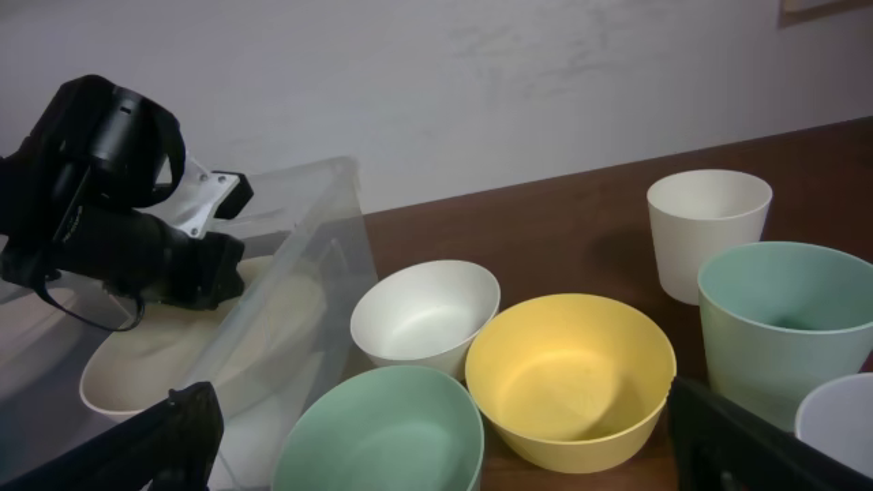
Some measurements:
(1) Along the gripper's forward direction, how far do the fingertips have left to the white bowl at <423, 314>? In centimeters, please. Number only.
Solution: 27
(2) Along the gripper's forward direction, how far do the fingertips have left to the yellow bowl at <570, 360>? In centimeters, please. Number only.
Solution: 18
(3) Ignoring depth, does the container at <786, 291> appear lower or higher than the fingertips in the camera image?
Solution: higher
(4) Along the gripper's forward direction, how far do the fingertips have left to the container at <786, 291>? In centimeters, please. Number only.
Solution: 15
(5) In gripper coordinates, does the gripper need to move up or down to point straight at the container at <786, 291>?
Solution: down
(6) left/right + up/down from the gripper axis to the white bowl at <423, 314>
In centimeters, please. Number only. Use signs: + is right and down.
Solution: [-1, 15]
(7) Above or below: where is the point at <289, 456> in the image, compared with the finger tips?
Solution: below
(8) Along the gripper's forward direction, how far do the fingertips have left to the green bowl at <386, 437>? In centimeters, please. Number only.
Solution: 14
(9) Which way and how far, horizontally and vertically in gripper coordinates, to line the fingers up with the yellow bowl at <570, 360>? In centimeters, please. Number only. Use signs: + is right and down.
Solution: [10, 14]
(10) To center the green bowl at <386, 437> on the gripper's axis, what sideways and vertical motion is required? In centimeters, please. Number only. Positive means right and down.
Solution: [-3, 17]
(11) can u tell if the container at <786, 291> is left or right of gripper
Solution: right
